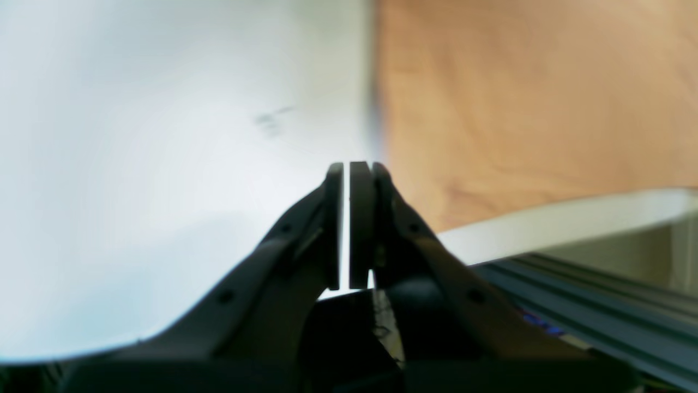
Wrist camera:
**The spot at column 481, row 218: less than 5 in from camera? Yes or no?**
no

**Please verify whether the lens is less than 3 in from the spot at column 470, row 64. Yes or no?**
no

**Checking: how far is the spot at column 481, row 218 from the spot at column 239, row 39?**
6.9 in

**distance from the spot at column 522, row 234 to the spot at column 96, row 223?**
9.8 in

